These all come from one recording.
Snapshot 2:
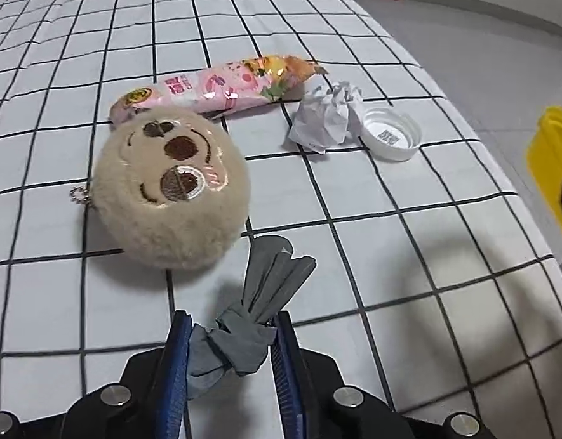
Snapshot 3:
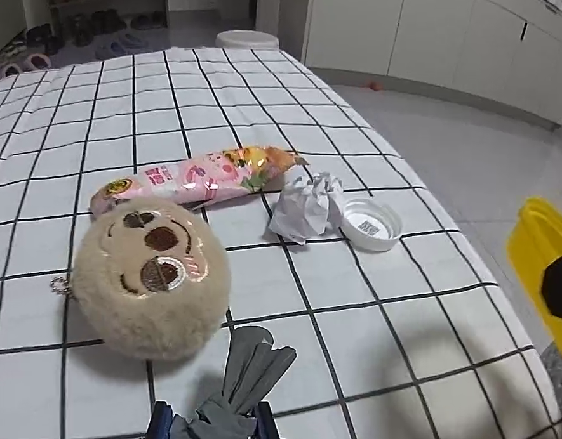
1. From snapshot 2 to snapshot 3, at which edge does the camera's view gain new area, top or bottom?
top
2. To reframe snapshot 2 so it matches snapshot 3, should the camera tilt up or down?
up
